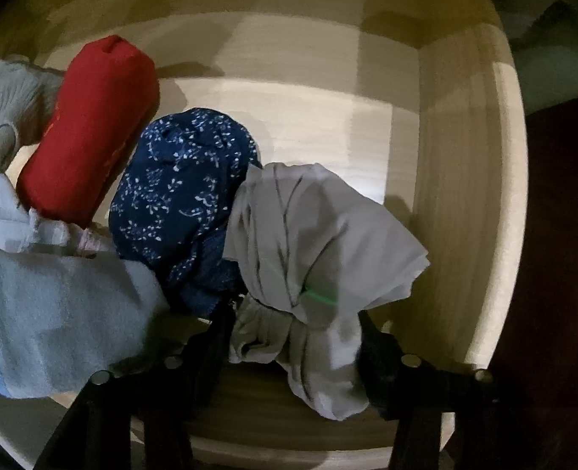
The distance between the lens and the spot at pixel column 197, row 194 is 0.118 m.
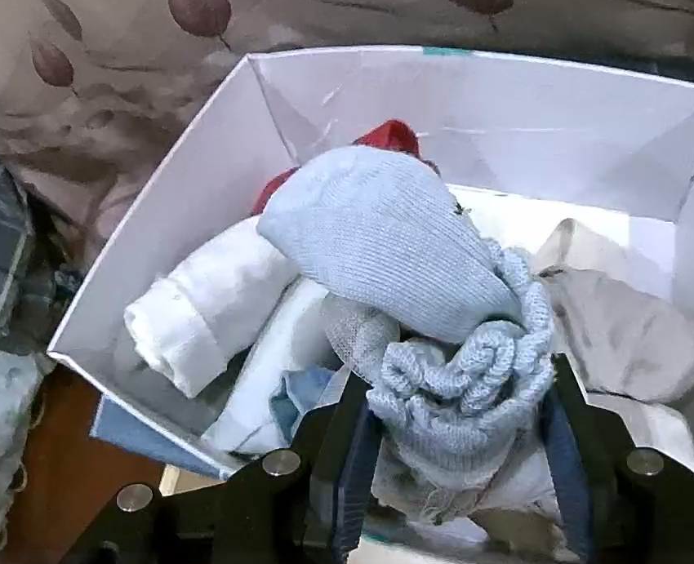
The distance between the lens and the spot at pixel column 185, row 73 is 0.520 m.
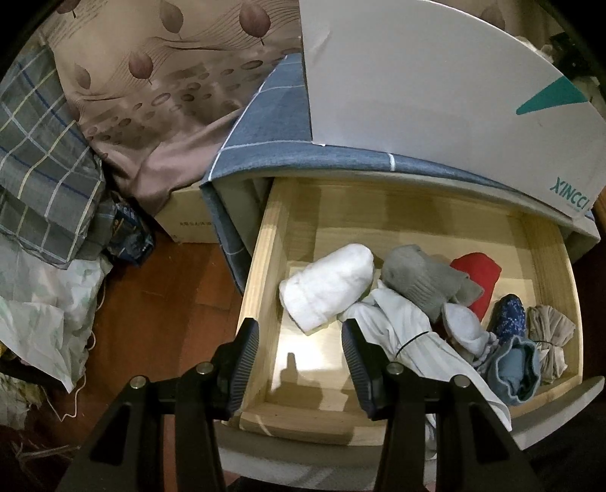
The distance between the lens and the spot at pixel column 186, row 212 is 0.542 m.
